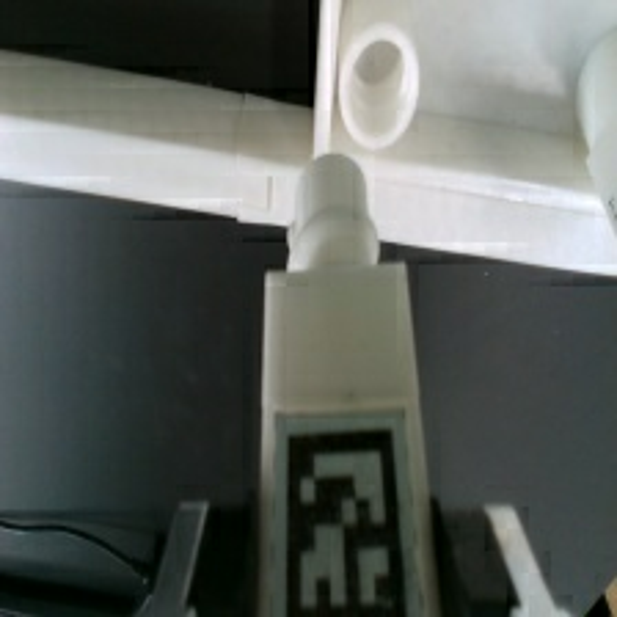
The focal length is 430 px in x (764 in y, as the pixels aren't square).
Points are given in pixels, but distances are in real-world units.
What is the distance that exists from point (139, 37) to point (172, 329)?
113 mm

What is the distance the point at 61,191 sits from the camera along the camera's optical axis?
0.788 feet

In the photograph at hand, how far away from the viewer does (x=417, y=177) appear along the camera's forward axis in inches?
7.90

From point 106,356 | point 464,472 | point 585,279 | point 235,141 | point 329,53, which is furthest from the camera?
point 464,472

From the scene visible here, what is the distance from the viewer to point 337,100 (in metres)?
0.192

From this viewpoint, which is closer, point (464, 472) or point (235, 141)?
point (235, 141)

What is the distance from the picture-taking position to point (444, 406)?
1.023ft

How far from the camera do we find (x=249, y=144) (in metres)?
0.198

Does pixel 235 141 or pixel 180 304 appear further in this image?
pixel 180 304

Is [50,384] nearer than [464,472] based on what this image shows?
Yes

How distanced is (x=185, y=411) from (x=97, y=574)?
0.176 m

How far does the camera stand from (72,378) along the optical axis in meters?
0.303

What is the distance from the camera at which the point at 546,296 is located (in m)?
0.268

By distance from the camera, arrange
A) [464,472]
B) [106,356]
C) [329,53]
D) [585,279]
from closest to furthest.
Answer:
[329,53] < [585,279] < [106,356] < [464,472]

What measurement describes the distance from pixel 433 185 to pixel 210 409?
0.188 metres

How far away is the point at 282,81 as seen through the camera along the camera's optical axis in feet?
0.688

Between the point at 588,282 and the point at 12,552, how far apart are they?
480 mm

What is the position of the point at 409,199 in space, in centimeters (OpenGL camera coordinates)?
(4.5, 2.7, -20.4)

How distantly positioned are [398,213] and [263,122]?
0.068 metres

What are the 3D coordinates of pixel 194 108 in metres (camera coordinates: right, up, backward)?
(-0.055, 0.051, -0.203)

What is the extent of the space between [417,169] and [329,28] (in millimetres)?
57

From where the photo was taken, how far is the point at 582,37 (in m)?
0.198

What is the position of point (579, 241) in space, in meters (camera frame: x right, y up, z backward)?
(0.130, 0.017, -0.213)
